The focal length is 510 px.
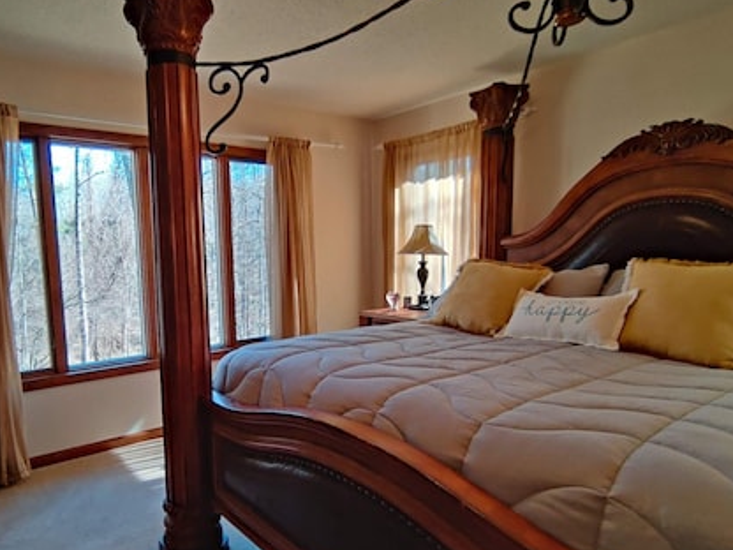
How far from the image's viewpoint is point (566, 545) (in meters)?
1.01

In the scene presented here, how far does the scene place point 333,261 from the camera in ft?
14.9

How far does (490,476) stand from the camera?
1.16 m

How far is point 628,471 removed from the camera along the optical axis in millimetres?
1014

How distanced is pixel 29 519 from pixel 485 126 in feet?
11.8

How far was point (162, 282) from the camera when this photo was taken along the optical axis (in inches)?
75.7

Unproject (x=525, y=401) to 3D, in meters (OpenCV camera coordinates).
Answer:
(0.41, 0.34, 1.40)

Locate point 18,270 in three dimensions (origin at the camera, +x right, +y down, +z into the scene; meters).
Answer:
(-2.16, -0.03, 2.86)

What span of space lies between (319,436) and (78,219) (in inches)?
100

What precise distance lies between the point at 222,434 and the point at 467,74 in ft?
9.68

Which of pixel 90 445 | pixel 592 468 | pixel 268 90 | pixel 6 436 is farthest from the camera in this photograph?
pixel 268 90

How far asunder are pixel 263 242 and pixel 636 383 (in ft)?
9.92

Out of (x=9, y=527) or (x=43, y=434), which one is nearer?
(x=9, y=527)

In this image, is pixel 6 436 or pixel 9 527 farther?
pixel 6 436

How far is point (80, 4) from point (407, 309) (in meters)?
2.93

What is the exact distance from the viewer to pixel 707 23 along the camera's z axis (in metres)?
3.06

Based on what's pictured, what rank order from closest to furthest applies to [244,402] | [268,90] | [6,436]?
[244,402]
[6,436]
[268,90]

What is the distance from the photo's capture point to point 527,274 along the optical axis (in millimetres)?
2879

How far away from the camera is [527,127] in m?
3.75

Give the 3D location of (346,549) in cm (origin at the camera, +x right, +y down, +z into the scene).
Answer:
(-6, 82, 146)

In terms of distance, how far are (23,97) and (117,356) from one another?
174cm

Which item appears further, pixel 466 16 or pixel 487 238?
pixel 487 238

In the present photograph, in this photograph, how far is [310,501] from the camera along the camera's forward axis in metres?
1.57
